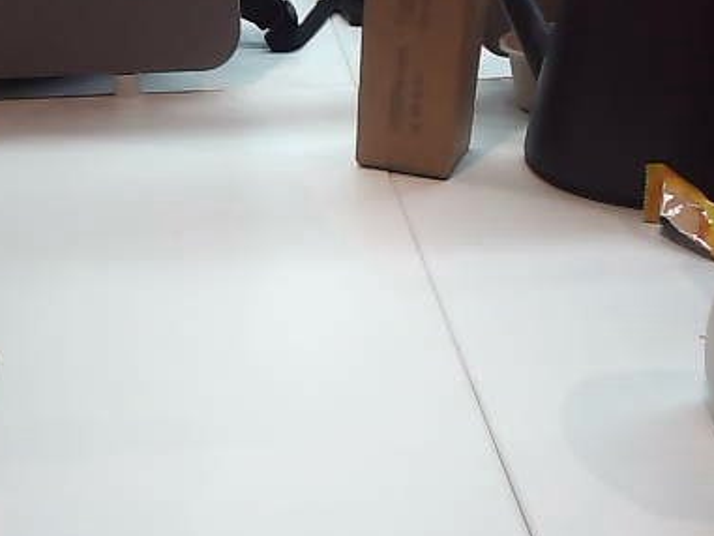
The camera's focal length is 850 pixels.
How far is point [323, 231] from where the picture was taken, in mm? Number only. 510
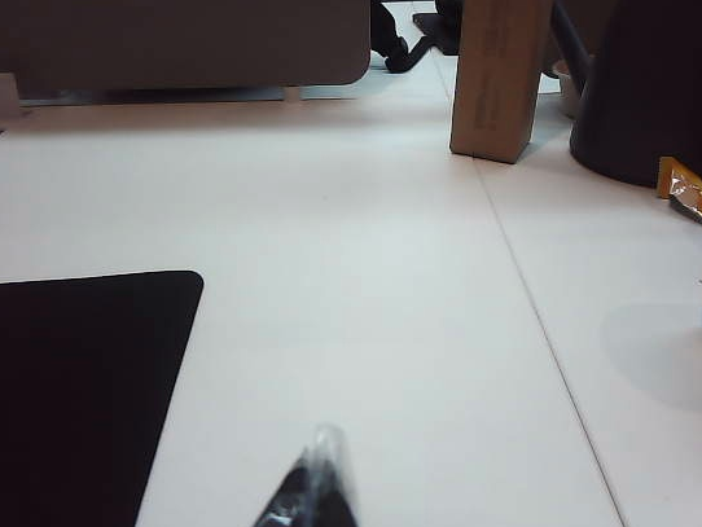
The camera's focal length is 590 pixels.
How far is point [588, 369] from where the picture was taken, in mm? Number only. 321
